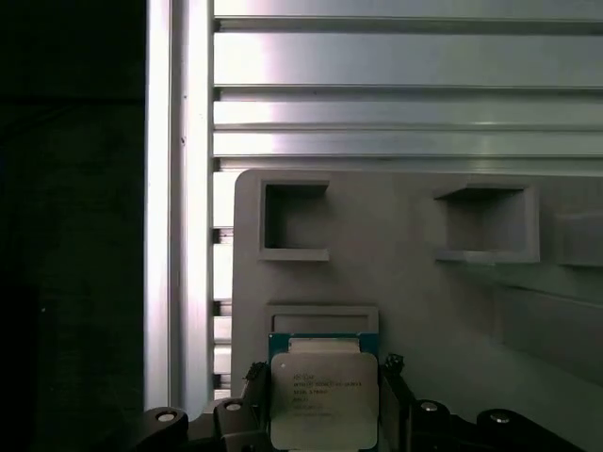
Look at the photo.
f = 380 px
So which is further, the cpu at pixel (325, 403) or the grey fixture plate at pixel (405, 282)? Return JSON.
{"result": "grey fixture plate"}
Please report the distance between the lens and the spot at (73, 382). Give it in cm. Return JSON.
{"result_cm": 102}
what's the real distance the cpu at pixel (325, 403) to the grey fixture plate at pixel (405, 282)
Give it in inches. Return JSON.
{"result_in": 3}
